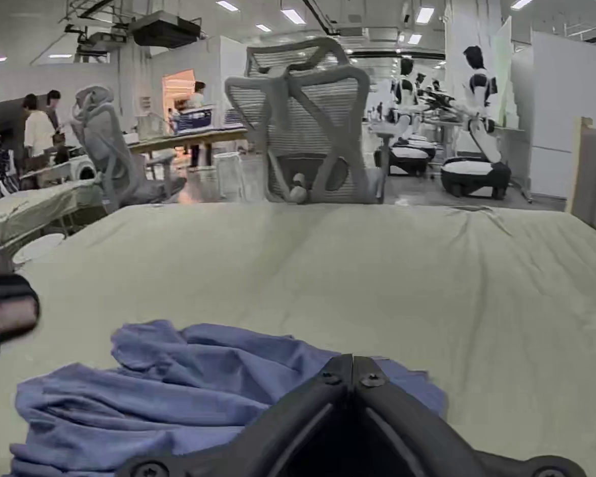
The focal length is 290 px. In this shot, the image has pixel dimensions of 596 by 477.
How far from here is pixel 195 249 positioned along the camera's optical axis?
77.4cm

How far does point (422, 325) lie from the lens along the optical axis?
416mm

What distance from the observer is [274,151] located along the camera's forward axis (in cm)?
106.6

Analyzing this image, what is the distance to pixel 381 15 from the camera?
5743 millimetres

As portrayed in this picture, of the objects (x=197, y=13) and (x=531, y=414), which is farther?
(x=197, y=13)

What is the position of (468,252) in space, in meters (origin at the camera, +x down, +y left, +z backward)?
(0.037, -0.403, -0.604)

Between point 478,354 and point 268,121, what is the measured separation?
91.1 centimetres

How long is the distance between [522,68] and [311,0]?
19.229 feet

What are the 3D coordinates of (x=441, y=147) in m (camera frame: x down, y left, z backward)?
(-1.331, -2.043, -3.682)

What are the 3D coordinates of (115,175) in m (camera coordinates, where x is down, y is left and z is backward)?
(-0.368, 1.150, -1.573)

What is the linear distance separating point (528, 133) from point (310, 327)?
10.220ft

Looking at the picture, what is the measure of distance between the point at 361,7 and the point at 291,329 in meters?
8.159

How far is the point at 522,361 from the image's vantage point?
297 mm

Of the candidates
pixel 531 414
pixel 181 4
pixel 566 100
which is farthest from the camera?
pixel 181 4

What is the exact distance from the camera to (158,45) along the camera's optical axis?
574.8 cm

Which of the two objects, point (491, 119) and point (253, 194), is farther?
point (253, 194)

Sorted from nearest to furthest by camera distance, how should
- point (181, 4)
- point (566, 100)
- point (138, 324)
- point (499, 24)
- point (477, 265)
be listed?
point (138, 324), point (477, 265), point (566, 100), point (499, 24), point (181, 4)

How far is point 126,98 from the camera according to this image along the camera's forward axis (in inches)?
242.74

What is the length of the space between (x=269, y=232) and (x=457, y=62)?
565.9 centimetres

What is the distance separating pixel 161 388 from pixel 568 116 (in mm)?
3429

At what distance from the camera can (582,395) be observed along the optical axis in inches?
8.21

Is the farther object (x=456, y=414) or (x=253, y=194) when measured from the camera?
(x=253, y=194)

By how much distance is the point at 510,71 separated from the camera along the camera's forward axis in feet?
7.667
